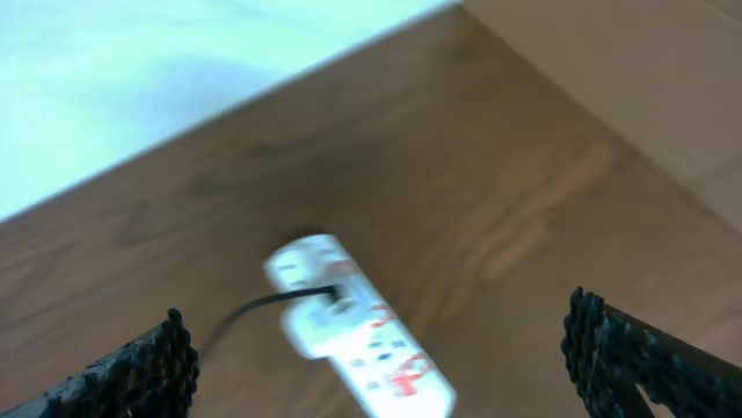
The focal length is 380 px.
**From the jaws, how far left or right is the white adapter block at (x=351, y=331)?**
0.5 in to the left

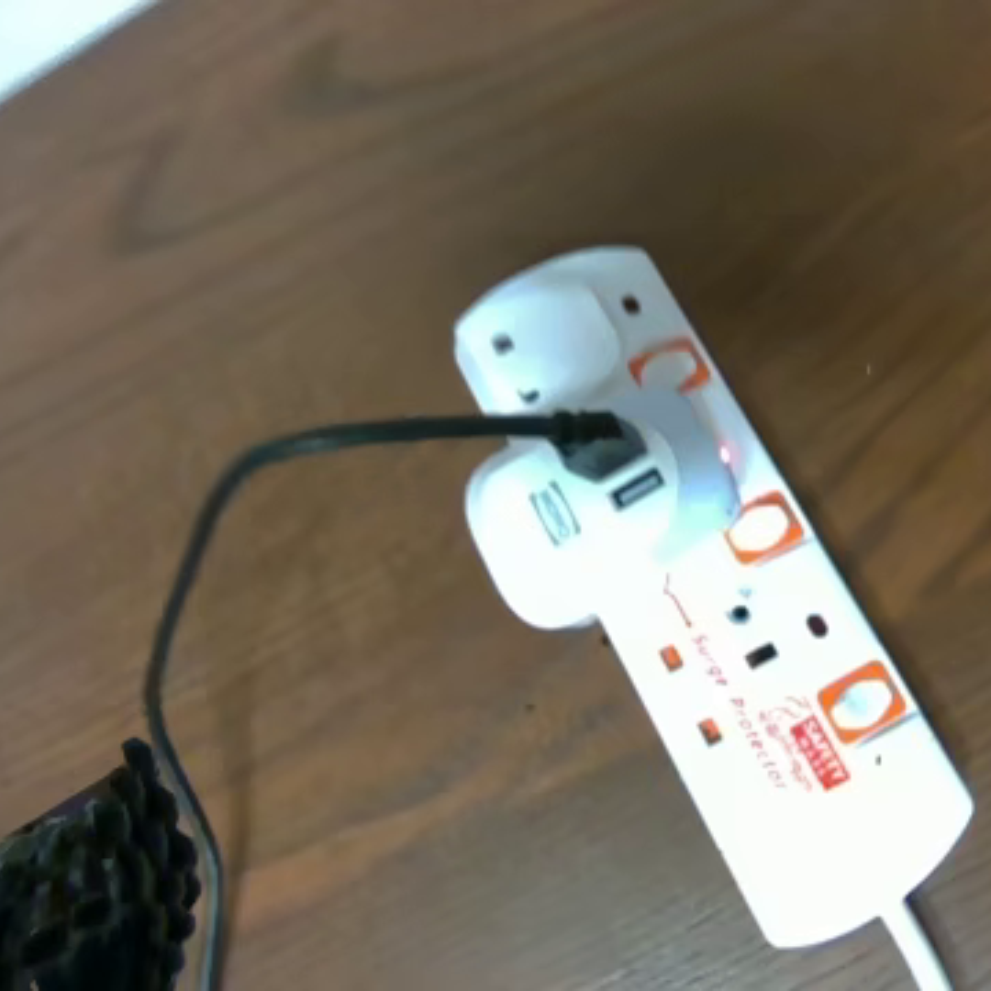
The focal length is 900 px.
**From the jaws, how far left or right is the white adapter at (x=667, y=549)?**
0.7 in to the right

